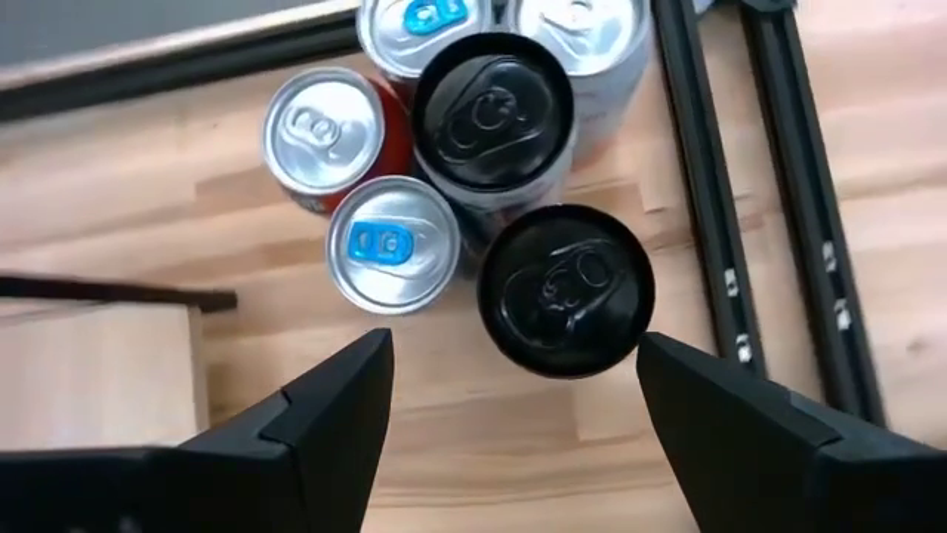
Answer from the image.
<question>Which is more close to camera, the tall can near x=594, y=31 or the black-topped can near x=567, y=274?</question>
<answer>Comparing how far the tall can near x=594, y=31 and the black-topped can near x=567, y=274 are from the camera, the nearer is the black-topped can.</answer>
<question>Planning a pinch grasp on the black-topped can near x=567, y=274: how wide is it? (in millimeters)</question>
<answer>To grasp the black-topped can near x=567, y=274, the gripper must open about 55 mm.</answer>
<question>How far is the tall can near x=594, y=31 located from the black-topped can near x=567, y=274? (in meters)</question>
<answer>The distance of the tall can near x=594, y=31 from the black-topped can near x=567, y=274 is about 0.107 m.</answer>
